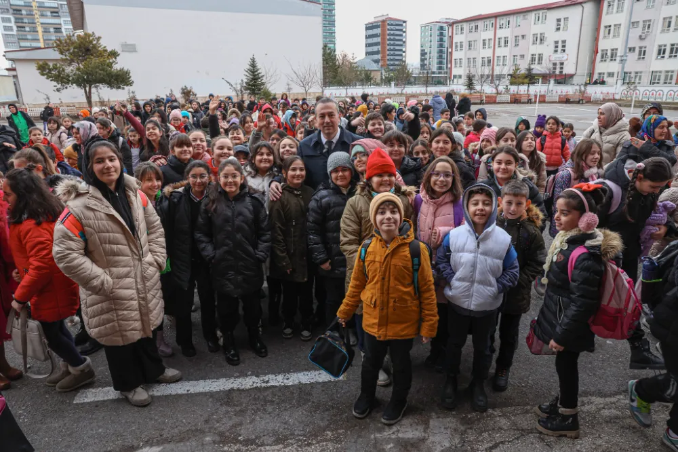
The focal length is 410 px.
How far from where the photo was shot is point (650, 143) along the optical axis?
19.3 ft

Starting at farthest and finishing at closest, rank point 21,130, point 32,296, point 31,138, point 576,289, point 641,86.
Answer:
point 641,86, point 21,130, point 31,138, point 32,296, point 576,289

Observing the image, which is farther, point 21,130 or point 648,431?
point 21,130

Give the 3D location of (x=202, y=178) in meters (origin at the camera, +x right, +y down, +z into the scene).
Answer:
(-1.29, -0.44, 3.87)

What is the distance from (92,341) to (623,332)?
15.5 ft

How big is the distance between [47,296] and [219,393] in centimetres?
161

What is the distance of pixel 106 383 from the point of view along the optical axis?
369 centimetres

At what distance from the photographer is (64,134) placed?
945cm

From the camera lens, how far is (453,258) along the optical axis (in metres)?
3.10

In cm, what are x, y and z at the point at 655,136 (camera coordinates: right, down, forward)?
(473, -134, 612)

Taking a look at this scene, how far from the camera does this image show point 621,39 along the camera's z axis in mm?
53062

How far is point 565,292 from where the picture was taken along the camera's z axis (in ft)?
9.21

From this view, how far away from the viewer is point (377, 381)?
357 cm

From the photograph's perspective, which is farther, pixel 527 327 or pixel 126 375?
pixel 527 327

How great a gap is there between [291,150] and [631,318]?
11.3 ft

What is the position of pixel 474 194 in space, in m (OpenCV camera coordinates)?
(1.01, -0.24, 3.06)

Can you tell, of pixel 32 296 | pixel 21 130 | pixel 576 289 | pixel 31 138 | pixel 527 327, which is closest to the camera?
pixel 576 289

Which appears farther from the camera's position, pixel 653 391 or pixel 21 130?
pixel 21 130

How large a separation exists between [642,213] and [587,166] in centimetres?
132

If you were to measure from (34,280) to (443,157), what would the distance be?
347cm

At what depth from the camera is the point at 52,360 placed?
356cm

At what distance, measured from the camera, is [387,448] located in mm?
2857

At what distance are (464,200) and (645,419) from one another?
204 cm
